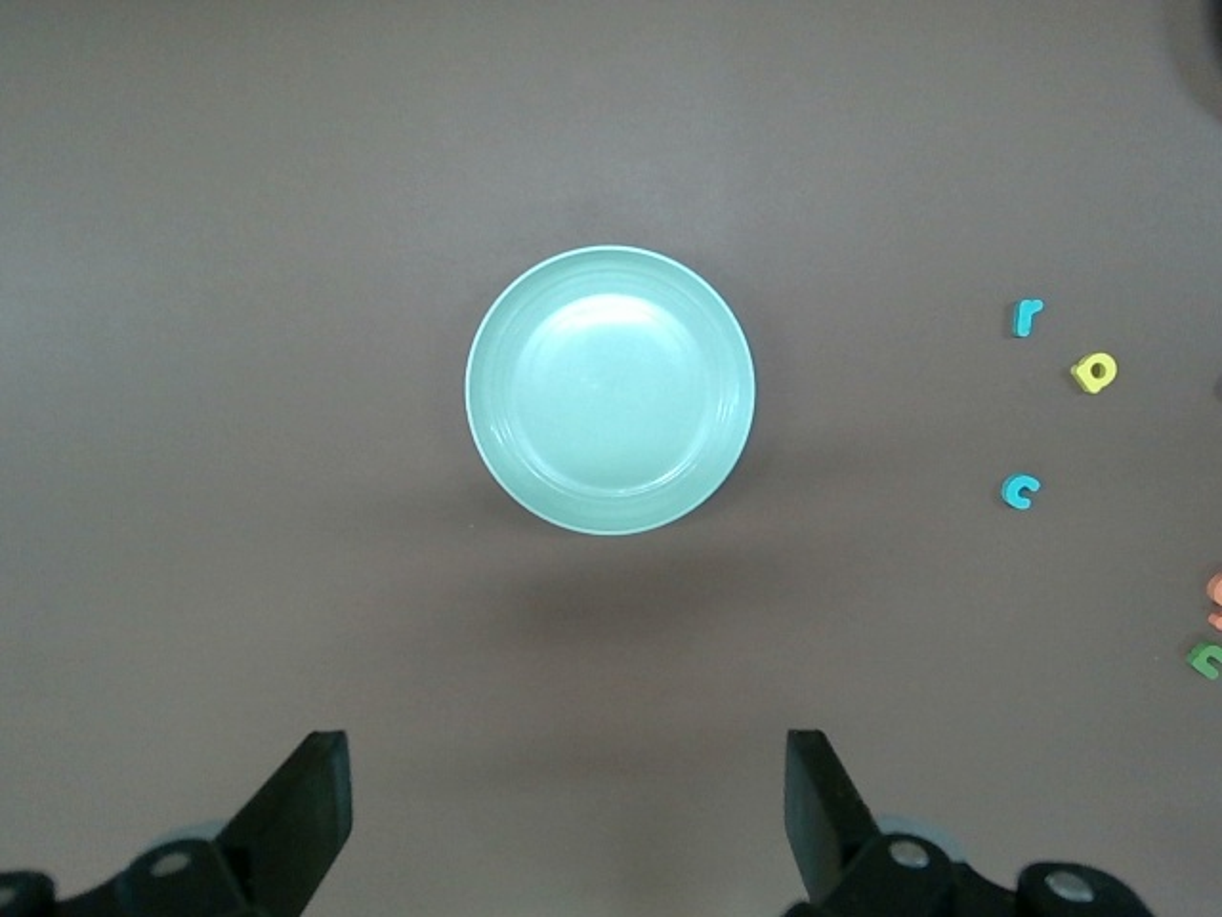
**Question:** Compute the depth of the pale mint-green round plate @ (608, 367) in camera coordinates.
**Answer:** about 519 millimetres

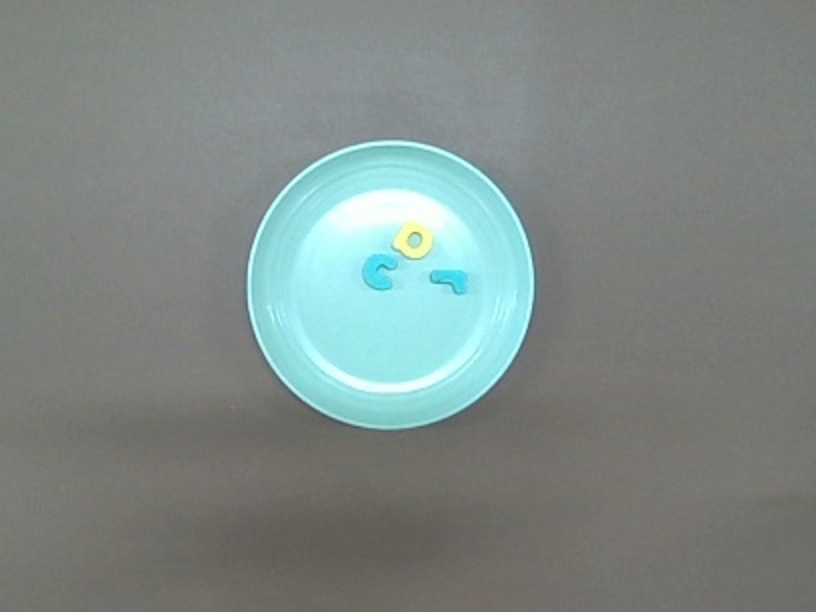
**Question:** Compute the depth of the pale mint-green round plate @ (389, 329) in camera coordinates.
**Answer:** about 556 millimetres

